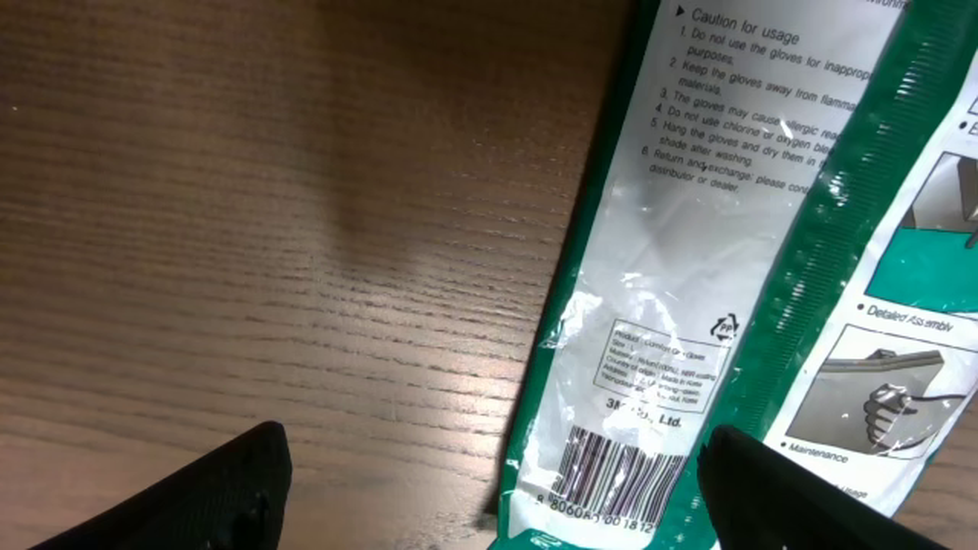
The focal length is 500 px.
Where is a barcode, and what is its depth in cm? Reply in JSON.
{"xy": [616, 482], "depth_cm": 15.8}
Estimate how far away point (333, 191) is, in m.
0.135
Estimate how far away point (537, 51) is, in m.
0.125
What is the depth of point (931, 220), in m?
0.124
